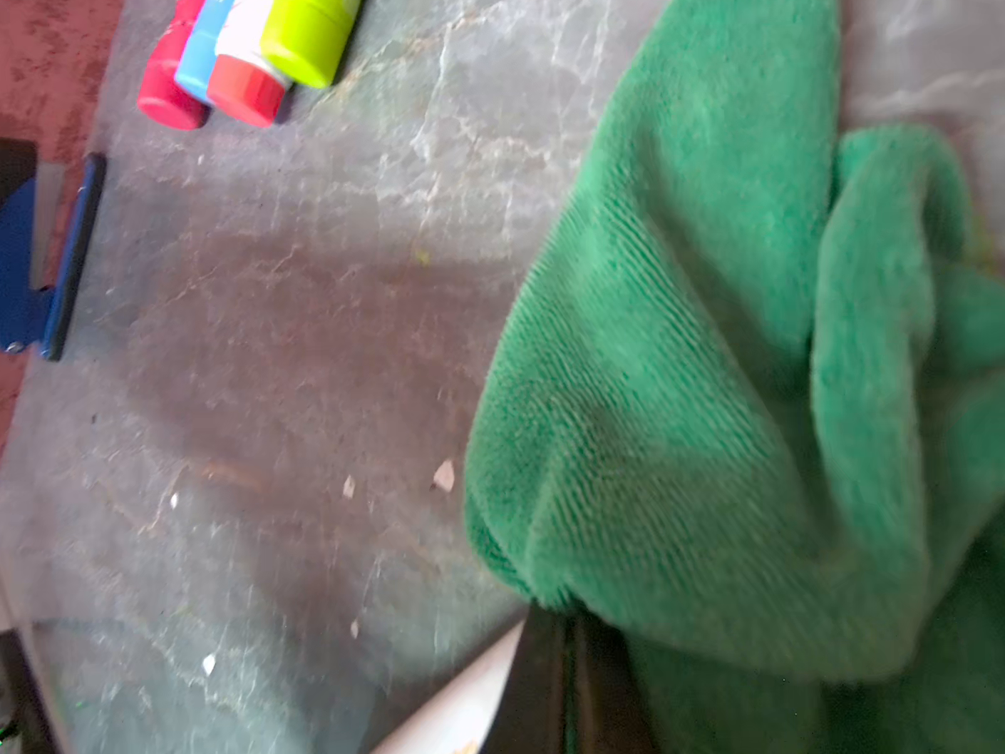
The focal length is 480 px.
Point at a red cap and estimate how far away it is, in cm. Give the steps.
Location: (244, 89)
Edge pixels: (234, 117), (255, 66)
Apparent size = sqrt((255 - 234)^2 + (117 - 66)^2) = 55 px
Actual size ≈ 2.5 cm
Distance = focal length * actual size / apparent size = 480 * 2.5 / 55 = 21.8 cm
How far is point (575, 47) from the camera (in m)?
0.15
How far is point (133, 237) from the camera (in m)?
0.33
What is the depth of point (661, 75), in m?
0.12
